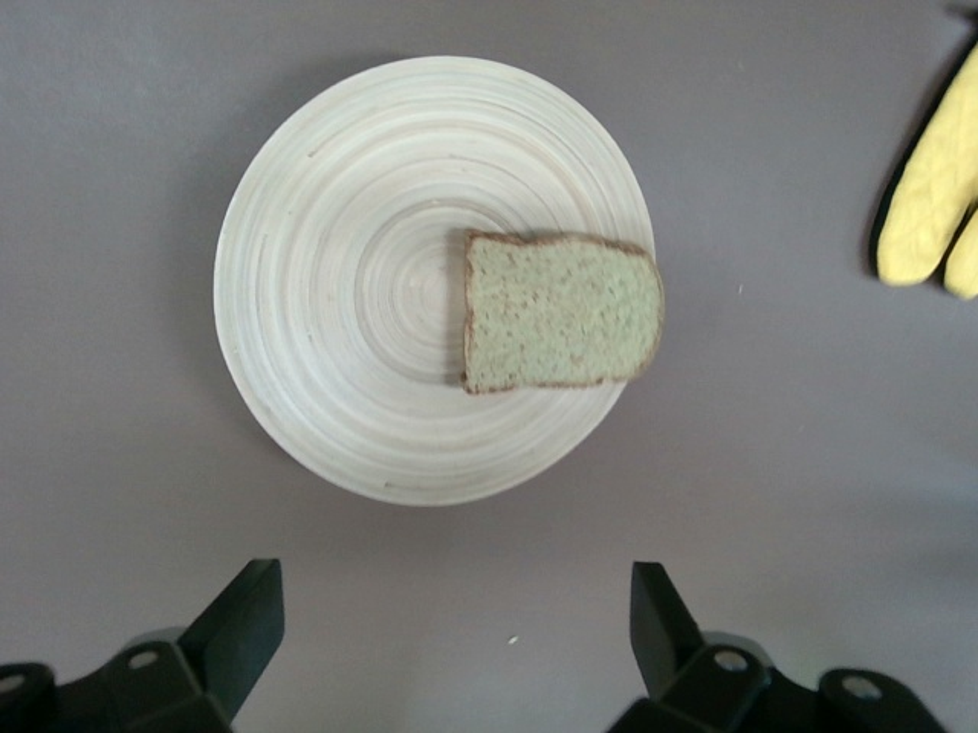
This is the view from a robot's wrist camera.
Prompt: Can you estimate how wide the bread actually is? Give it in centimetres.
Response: 14.4 cm, roughly.

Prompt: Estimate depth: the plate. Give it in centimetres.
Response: Looks like 39.9 cm.

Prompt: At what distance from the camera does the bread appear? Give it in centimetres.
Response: The depth is 42.5 cm.

